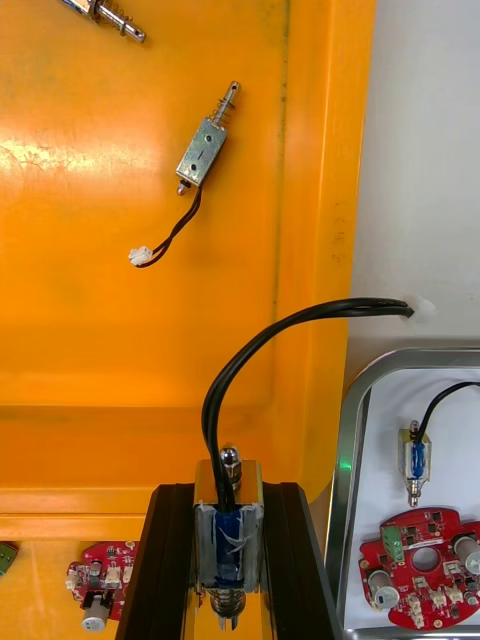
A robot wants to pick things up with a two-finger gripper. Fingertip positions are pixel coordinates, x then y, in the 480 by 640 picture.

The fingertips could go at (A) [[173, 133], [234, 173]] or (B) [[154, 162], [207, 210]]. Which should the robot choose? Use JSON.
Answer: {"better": "A", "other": "blocked"}

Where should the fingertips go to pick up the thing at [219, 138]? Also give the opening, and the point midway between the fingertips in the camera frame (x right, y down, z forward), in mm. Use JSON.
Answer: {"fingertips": [[185, 129], [233, 158]], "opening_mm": 28, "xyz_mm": [-11, -84, 199]}

